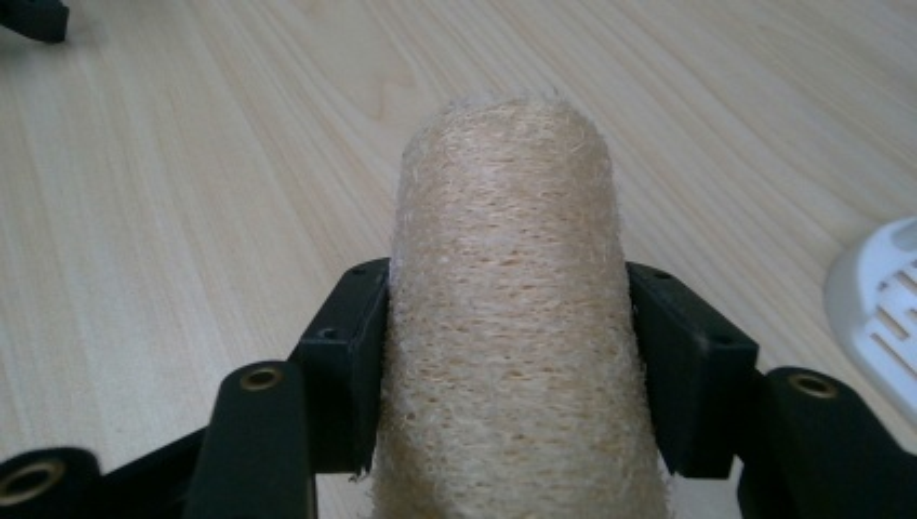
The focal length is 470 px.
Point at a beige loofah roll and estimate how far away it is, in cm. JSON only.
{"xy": [517, 437], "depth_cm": 6.3}
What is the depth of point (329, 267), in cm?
16.7
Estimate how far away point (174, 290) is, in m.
0.164
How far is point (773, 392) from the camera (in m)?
0.062
